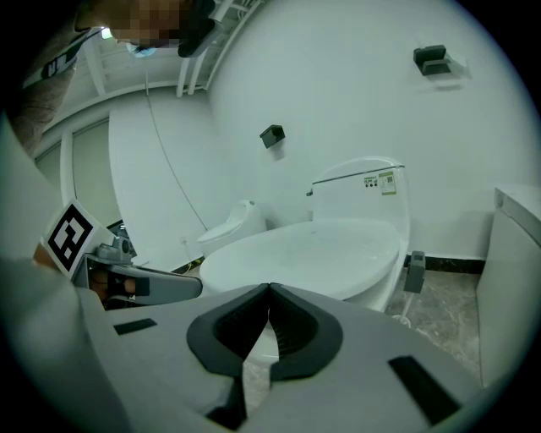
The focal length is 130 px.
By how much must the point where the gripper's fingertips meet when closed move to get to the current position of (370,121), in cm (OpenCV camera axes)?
(53.0, -55.3, 35.8)

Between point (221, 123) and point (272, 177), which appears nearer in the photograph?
point (272, 177)

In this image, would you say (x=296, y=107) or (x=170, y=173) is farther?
(x=170, y=173)

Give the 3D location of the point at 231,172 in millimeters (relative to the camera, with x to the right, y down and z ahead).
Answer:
(-565, -651, 1738)

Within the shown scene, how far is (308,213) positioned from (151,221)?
1.800 m

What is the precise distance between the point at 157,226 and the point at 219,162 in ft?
3.954

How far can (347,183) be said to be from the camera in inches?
16.94

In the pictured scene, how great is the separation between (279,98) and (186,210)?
1.599 meters

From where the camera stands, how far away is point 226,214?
1.782 metres

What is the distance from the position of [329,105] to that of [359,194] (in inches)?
24.41

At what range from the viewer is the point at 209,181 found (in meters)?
1.645

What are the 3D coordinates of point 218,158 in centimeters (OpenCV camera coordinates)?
(-76.3, -86.5, 170.4)

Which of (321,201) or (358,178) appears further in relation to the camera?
(321,201)

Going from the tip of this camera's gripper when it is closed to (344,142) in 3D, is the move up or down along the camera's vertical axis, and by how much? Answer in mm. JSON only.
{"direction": "up", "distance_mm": 489}

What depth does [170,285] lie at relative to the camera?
97mm

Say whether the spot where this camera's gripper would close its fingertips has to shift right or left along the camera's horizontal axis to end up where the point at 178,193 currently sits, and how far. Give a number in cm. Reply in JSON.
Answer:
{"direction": "left", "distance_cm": 117.9}

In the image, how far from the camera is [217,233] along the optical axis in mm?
1002

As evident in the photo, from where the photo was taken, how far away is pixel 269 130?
0.875 meters

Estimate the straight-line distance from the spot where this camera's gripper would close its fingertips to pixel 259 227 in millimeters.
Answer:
1063

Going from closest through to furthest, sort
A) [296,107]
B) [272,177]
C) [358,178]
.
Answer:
[358,178] < [296,107] < [272,177]

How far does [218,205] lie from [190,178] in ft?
1.752

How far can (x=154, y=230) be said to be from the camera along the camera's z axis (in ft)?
4.109

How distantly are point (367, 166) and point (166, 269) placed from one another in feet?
6.911

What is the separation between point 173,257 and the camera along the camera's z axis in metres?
1.376

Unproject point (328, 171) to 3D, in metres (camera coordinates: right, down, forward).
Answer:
(0.245, -0.193, 0.491)

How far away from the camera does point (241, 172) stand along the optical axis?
1.537 metres

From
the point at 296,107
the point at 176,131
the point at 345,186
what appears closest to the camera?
the point at 345,186
